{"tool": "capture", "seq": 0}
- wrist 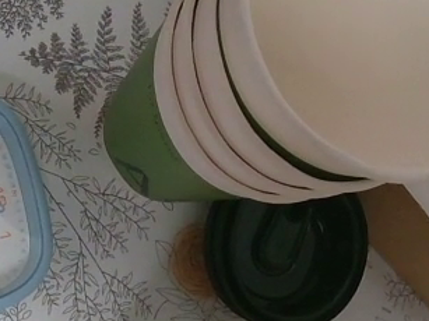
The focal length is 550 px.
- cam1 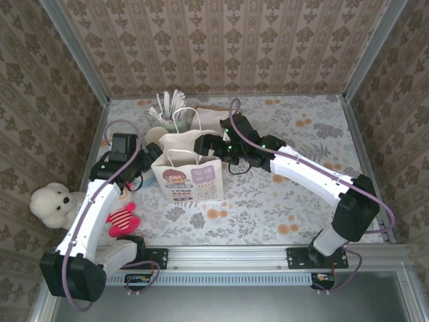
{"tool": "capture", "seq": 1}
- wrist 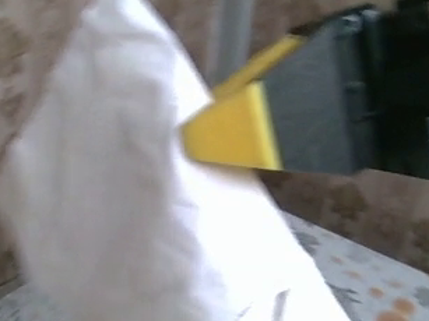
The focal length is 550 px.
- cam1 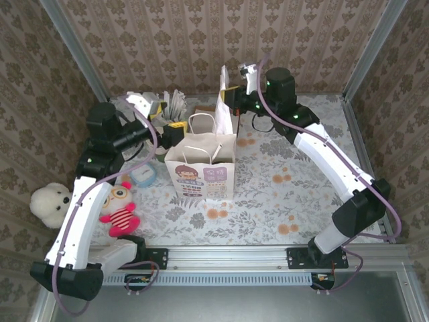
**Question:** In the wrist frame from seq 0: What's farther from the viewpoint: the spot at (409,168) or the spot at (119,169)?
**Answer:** the spot at (119,169)

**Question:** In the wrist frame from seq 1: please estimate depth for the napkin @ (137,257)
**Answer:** about 236 mm

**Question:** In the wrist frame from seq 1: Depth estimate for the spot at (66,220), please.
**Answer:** about 260 mm

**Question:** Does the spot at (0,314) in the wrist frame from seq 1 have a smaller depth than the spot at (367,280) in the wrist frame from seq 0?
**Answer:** no

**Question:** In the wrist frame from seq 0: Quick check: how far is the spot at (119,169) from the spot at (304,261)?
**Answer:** about 114 mm

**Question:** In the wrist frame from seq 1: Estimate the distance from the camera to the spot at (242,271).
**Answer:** about 222 mm

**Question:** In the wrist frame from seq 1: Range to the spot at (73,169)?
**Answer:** about 255 mm

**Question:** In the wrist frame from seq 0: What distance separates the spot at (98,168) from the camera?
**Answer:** about 270 mm

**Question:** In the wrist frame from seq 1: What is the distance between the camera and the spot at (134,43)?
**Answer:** about 232 mm

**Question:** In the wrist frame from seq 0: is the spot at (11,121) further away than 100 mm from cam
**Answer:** yes

